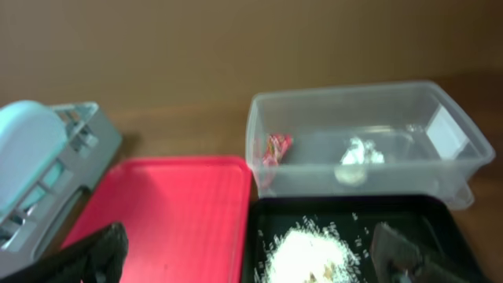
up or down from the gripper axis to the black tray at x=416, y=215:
down
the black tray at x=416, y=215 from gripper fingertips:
0.373 m
